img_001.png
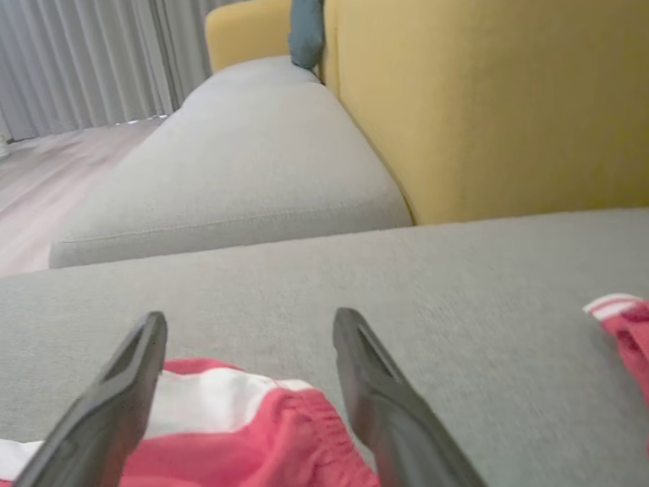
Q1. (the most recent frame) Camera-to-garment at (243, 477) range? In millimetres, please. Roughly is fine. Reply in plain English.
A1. The garment at (243, 477) sits 138mm from the camera.

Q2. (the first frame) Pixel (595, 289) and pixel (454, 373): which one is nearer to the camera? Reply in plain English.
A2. Between pixel (595, 289) and pixel (454, 373), the one more in the foreground is pixel (454, 373).

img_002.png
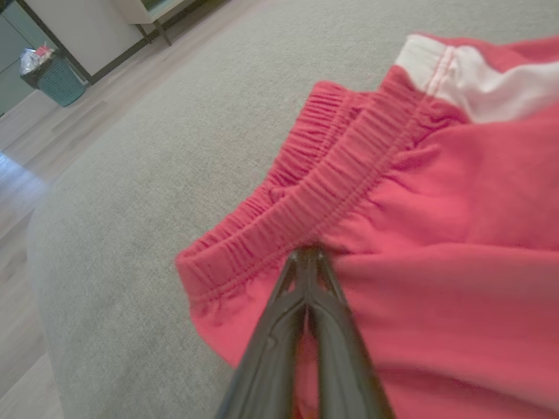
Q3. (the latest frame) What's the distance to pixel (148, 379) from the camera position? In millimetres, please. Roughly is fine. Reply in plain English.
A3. Pixel (148, 379) appears at a camera distance of 145mm.

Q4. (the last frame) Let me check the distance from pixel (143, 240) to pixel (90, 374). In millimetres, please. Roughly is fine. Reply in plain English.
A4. Between pixel (143, 240) and pixel (90, 374), the distance is 89mm.

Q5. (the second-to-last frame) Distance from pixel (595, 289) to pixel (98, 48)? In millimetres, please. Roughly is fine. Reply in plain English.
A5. The direct distance between pixel (98, 48) and pixel (595, 289) works out to 3945mm.

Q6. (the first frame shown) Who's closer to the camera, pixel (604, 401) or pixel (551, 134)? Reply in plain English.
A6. Pixel (604, 401) and pixel (551, 134) differ in depth, and the closer of them is pixel (604, 401).

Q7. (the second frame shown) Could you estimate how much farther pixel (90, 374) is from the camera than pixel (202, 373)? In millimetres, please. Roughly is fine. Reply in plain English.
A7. Pixel (90, 374) is farther from the camera than pixel (202, 373) by 42mm.

